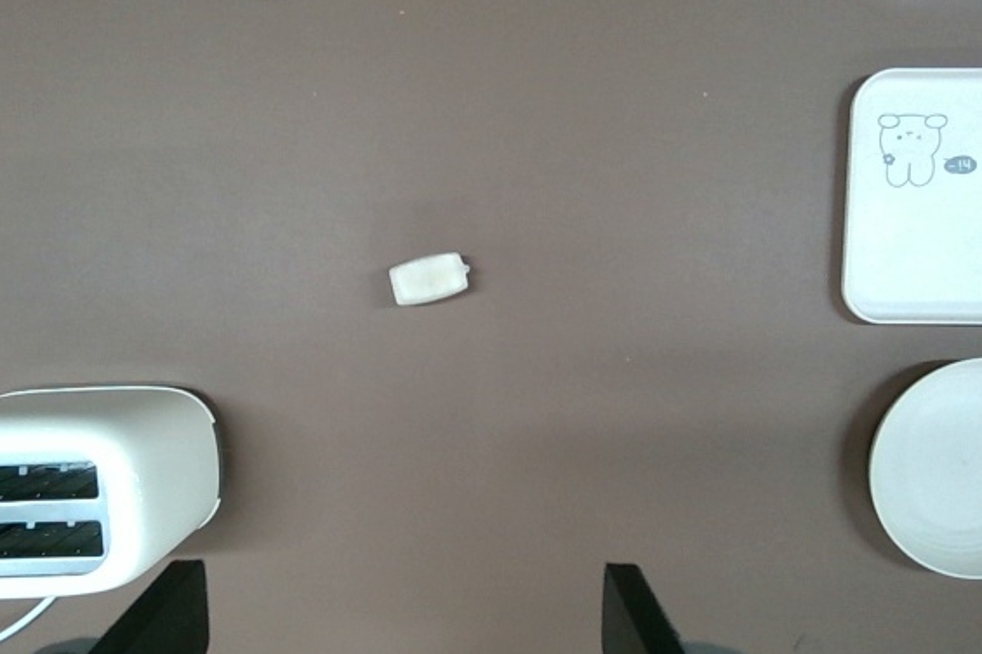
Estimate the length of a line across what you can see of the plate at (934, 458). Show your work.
Real size ≈ 17.6 cm
Edge pixels: (934, 373), (934, 569)
Size in the image = 569 - 373 = 196 px
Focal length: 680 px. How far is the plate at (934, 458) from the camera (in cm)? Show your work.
Distance from the camera = focal length * real size / size in the image = 680 * 17.6 / 196 = 61.1 cm
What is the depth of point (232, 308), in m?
0.608
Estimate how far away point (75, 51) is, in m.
0.592
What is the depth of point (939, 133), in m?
0.583
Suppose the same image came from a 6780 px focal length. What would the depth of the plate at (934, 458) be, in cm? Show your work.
Distance from the camera = focal length * real size / size in the image = 6780 * 17.6 / 196 = 608.8 cm
